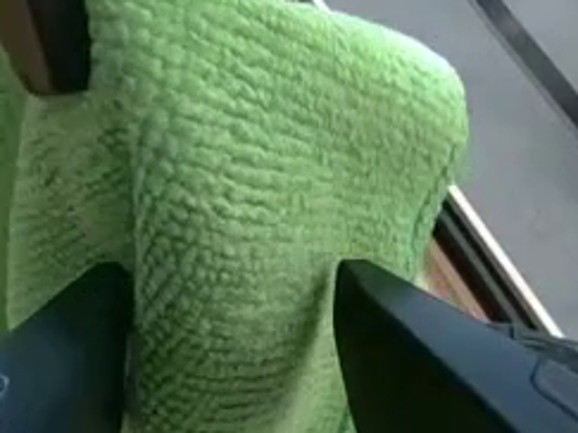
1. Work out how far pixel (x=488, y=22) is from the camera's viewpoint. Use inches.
78.1 in
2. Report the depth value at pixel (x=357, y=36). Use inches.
4.1 in
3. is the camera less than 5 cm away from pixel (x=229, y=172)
no
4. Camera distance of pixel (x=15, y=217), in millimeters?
102 mm
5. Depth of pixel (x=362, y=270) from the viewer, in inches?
4.1 in
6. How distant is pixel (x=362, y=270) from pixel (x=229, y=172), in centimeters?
2.3 cm
